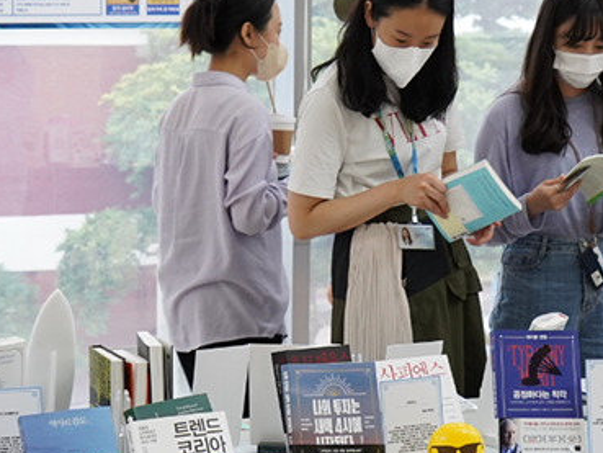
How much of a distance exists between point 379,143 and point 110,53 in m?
1.81

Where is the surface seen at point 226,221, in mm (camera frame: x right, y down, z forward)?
(-188, -12, 3330)

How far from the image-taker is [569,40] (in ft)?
10.4

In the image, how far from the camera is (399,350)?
2.29m

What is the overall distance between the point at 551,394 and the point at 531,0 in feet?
10.1

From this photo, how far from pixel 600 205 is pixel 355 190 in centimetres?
69

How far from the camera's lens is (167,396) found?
2045 millimetres

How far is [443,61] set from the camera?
2857 millimetres

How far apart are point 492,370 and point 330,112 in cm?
72

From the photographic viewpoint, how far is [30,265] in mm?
4363

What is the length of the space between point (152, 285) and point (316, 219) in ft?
6.20

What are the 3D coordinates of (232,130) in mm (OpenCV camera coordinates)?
(-169, -238, 3286)

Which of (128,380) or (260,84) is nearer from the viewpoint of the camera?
(128,380)

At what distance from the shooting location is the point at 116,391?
2008 mm

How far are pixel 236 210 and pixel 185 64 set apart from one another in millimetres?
1319

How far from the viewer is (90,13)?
14.2ft

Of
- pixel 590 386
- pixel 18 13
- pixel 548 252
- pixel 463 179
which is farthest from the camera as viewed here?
pixel 18 13

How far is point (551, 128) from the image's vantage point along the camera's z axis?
10.4 ft

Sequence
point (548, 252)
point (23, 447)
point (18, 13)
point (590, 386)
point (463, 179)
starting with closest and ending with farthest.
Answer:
point (23, 447)
point (590, 386)
point (463, 179)
point (548, 252)
point (18, 13)

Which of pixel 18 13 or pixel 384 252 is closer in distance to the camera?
pixel 384 252

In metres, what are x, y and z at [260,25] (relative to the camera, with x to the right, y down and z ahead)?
(-0.10, -0.51, 3.35)

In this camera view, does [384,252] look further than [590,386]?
Yes

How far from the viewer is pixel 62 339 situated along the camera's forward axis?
7.02 ft
